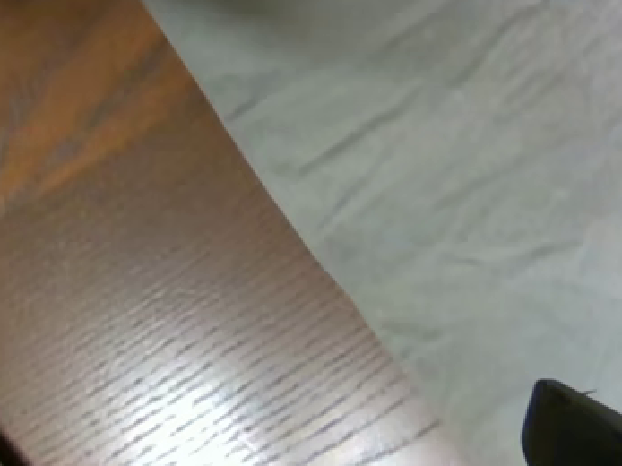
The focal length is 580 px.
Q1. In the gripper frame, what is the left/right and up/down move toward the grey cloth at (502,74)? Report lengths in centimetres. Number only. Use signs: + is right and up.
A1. (8.9, 3.5)

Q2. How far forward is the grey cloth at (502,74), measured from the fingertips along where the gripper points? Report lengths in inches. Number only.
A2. 4.8

